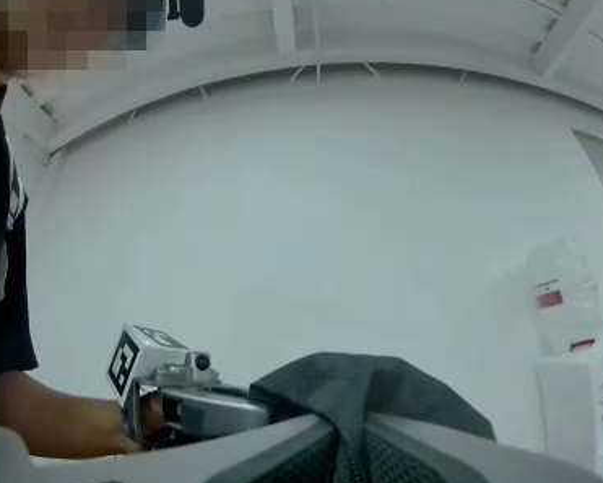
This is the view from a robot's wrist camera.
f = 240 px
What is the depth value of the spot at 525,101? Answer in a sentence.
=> That's 1.3 m.
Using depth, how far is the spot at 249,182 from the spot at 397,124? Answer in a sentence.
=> I'd say 0.9 m.
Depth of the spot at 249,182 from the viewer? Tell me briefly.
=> Depth: 1.2 m.
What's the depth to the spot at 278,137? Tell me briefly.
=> Close to 1.3 m.
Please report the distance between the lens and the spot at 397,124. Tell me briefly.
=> 1.3 m or so.
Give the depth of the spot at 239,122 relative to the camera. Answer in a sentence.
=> It's about 1.4 m away.
